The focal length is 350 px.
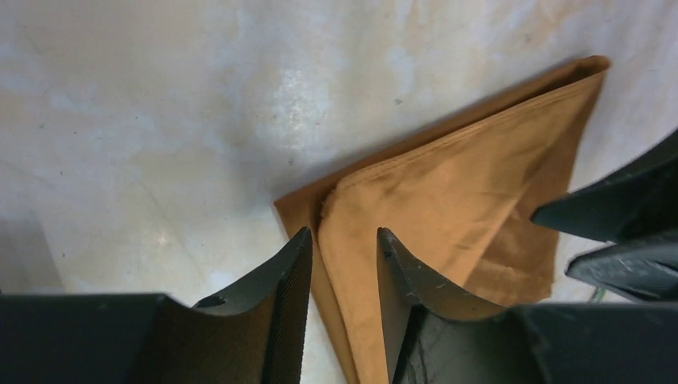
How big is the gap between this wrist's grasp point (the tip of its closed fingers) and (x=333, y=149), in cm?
4.5

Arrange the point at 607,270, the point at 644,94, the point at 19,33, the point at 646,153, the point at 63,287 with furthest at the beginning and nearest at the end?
the point at 644,94
the point at 646,153
the point at 607,270
the point at 63,287
the point at 19,33

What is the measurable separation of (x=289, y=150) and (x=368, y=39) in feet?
0.20

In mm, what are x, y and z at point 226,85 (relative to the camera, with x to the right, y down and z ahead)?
(-45, -41, 132)

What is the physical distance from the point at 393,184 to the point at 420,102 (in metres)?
0.05

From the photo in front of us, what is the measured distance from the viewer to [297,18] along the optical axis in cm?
13.6

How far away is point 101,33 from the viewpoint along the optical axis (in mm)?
108

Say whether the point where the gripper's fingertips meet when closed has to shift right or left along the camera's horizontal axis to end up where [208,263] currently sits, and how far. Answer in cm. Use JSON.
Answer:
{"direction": "left", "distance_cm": 6.2}

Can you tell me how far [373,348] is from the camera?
242 mm

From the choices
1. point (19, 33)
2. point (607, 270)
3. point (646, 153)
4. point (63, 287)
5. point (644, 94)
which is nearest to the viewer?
point (19, 33)

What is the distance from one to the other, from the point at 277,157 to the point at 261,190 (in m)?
0.02

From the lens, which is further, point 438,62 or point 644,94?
point 644,94

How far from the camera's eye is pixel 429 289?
82 millimetres

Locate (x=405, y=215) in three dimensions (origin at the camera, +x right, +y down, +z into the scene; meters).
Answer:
(0.037, 0.014, 0.208)

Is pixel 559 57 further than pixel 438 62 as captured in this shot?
Yes

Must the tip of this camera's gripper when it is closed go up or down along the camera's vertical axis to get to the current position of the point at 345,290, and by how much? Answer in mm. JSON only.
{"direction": "down", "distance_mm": 38}

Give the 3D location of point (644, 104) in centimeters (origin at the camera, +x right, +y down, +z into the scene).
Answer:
(28.1, -8.2, 32.1)

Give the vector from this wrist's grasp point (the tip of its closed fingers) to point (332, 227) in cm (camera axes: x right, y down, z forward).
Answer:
(-0.6, -0.1, 3.0)

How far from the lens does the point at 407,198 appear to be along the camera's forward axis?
20.3 centimetres

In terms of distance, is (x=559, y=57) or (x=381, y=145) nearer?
(x=381, y=145)

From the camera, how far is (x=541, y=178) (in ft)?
0.88

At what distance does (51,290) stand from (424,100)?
0.607 ft

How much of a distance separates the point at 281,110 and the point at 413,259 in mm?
84

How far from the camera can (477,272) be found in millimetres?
279

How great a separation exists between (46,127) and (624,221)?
29.8cm

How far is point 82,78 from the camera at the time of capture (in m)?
0.11

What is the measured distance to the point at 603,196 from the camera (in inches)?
8.29
